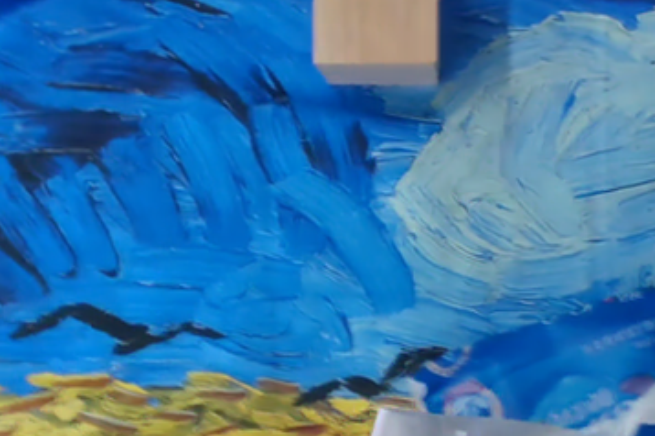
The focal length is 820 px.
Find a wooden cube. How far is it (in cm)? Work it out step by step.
Position in the image: (377, 8)
Endpoints: (315, 29), (438, 29)
Size in pixels = 438 - 315 = 123 px
Actual size ≈ 5.8 cm
Distance from the camera = focal length × actual size / size in pixels = 820 × 5.8 / 123 = 38.7 cm
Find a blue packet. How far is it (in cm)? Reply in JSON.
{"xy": [560, 372], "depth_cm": 41.0}
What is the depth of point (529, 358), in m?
0.416
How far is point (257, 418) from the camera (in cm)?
46.7
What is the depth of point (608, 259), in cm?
44.7
